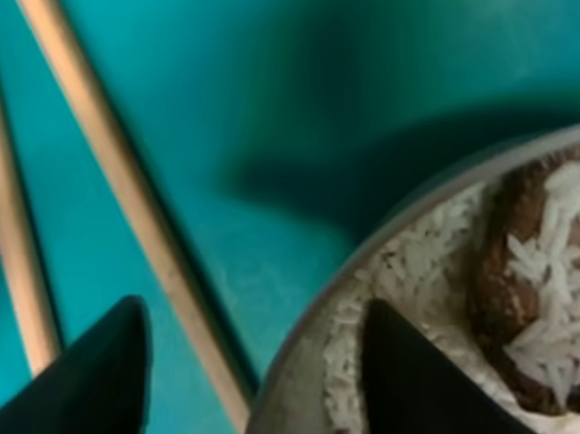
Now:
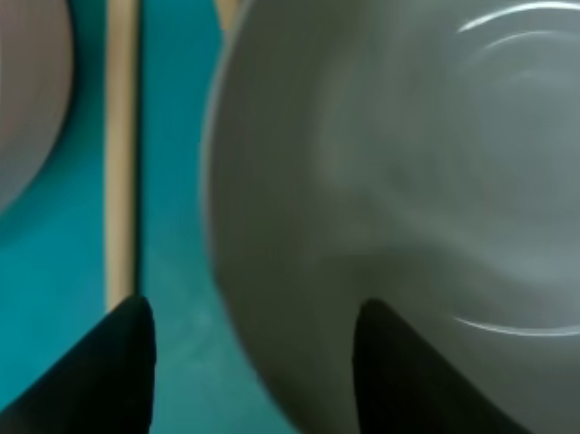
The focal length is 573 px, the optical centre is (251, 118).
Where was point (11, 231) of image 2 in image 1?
out of view
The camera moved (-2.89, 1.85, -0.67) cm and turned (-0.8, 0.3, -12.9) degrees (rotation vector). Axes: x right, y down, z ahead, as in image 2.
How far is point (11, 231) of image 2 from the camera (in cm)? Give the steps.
Match in image 1: out of view, so can't triangulate
Estimated depth: about 15.5 cm
